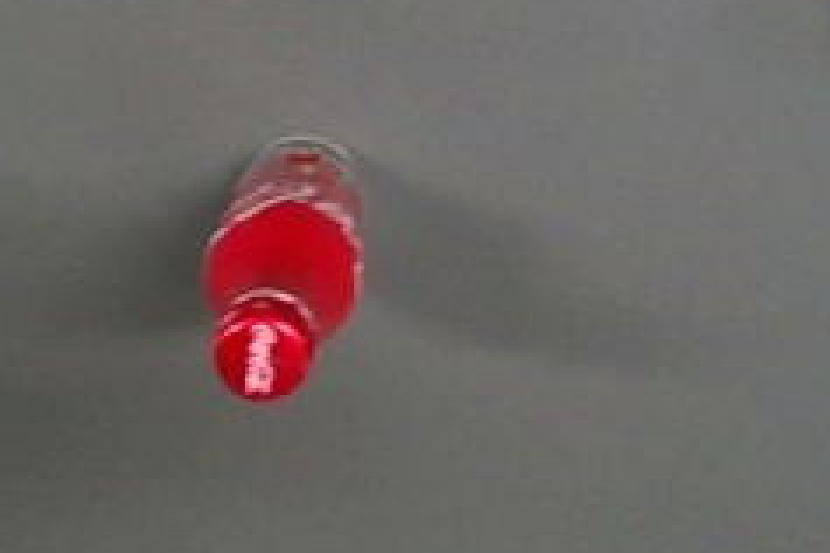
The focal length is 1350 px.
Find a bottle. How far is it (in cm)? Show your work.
Position in the image: (281, 271)
Opposite edges: (204, 269), (362, 269)
Apparent span = 362 - 204 = 158 px
Actual span ≈ 5.2 cm
Depth = focal length · actual span / apparent span = 1350 · 5.2 / 158 = 44.4 cm
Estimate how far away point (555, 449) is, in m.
0.588
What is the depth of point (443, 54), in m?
0.546
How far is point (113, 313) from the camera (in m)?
0.574
